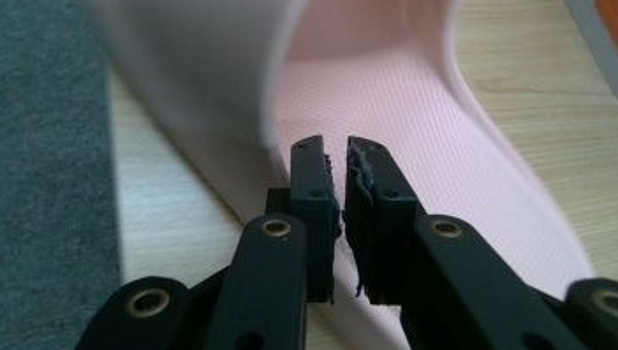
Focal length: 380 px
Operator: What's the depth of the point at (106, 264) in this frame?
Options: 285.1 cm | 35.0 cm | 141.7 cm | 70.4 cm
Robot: 70.4 cm
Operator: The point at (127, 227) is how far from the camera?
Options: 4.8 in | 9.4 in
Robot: 4.8 in
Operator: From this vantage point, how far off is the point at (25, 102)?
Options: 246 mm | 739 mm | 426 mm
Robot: 739 mm
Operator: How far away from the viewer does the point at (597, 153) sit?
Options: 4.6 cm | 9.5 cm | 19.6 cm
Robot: 19.6 cm
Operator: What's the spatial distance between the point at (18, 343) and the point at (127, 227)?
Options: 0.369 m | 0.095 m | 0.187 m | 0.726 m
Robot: 0.726 m
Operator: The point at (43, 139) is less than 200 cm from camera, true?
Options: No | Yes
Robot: Yes
